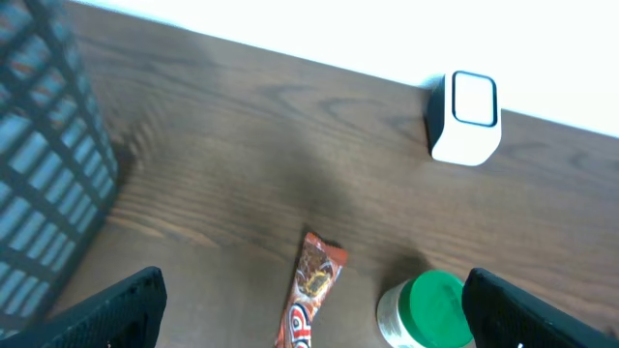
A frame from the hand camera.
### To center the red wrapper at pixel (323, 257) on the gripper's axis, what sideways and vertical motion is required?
0.014 metres to the right and 0.173 metres down

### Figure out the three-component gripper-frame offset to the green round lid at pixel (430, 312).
0.104 metres to the right, 0.156 metres down and 0.120 metres forward

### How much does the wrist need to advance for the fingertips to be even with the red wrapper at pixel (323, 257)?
approximately 0.211 metres

